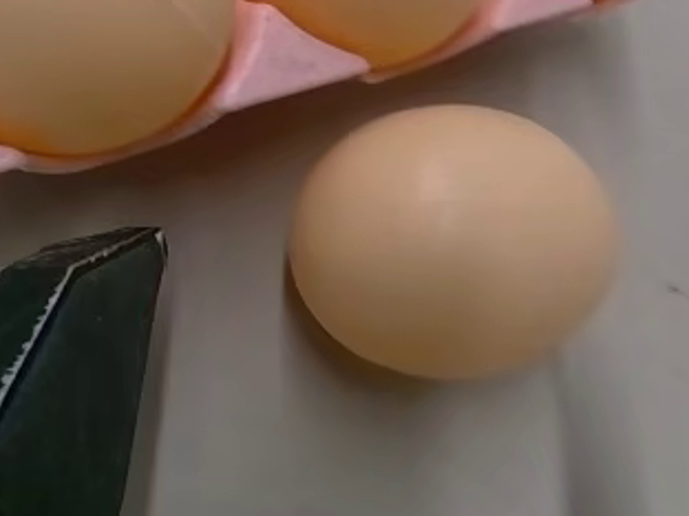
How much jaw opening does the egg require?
Approx. 0.044 m.
